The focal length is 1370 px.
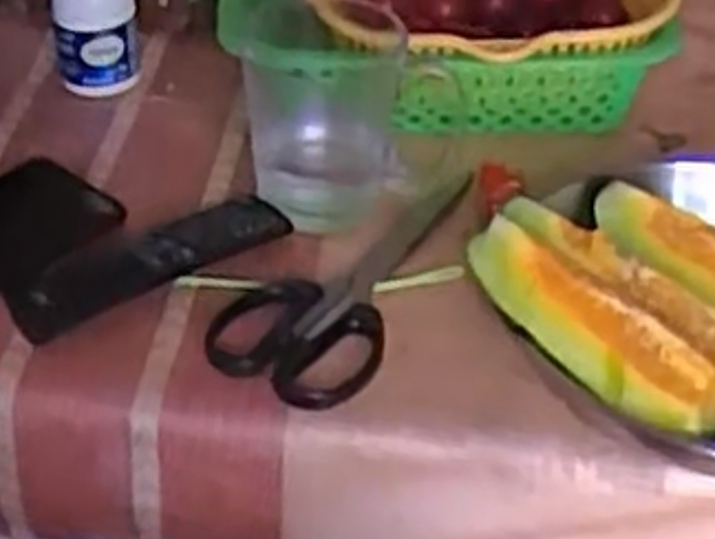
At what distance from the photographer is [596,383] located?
1.899ft

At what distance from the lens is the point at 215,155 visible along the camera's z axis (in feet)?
2.56

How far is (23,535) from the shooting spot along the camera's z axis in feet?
2.13

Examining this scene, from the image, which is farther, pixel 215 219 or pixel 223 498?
pixel 215 219

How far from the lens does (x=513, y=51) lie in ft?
2.33

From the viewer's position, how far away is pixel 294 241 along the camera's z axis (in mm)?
696

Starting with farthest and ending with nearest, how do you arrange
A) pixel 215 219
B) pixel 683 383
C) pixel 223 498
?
pixel 215 219
pixel 223 498
pixel 683 383

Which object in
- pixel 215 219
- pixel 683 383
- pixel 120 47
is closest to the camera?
pixel 683 383

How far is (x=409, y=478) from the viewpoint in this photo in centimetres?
60.2

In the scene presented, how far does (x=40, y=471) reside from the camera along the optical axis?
0.62 metres

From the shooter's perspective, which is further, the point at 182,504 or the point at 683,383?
the point at 182,504

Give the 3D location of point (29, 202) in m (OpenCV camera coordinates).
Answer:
(-0.166, -0.034, 0.679)

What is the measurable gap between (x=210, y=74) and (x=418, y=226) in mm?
197

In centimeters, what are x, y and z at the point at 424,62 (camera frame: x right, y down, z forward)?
(3.4, -10.6, 70.7)

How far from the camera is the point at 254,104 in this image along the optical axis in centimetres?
69.4

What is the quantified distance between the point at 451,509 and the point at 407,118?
0.816 ft

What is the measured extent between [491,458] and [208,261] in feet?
0.56

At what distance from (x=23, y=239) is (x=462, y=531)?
252 millimetres

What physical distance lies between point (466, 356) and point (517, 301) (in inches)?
1.66

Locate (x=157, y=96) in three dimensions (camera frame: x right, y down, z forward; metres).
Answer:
(-0.119, -0.103, 0.804)

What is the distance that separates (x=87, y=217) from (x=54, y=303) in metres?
0.07

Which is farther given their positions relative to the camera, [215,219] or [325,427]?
[215,219]

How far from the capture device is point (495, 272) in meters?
0.60
